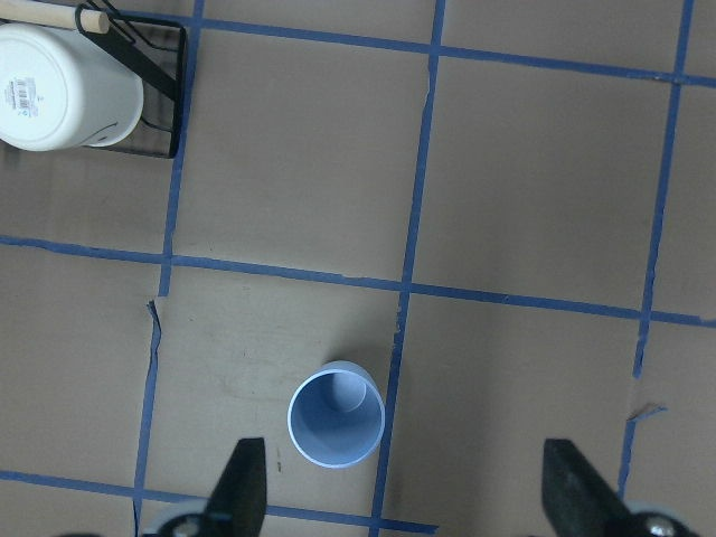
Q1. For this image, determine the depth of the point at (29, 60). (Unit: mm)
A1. about 356 mm

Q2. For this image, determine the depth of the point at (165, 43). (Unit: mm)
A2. about 513 mm

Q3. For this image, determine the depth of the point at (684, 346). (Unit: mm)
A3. about 519 mm

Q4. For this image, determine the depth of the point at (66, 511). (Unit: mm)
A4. about 525 mm

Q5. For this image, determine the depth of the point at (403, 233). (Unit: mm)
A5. about 521 mm

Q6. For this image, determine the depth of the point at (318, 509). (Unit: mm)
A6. about 526 mm

